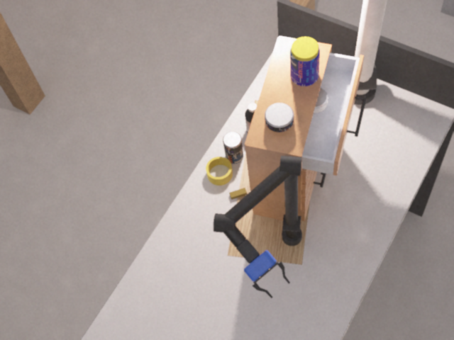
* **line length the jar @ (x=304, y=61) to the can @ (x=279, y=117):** 18 cm
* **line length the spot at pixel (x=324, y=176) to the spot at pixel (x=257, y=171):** 37 cm
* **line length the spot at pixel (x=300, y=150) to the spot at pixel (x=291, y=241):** 45 cm
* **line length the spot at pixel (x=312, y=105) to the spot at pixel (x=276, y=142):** 16 cm
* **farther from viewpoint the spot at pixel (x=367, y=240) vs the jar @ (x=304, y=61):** The spot at pixel (x=367, y=240)
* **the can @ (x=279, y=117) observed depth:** 206 cm
